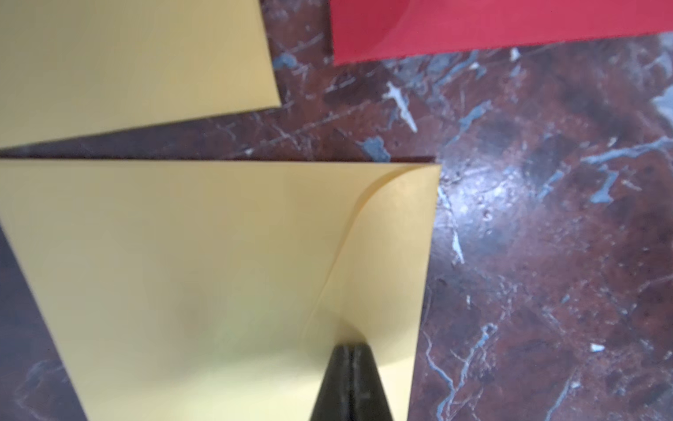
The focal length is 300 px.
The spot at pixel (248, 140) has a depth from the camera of 72mm.
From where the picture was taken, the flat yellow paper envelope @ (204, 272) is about 86mm away.
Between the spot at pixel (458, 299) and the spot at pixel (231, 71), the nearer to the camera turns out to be the spot at pixel (231, 71).
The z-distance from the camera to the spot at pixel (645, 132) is 71mm.
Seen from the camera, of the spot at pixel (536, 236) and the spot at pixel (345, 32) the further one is the spot at pixel (536, 236).
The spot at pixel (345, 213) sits 79mm from the camera.
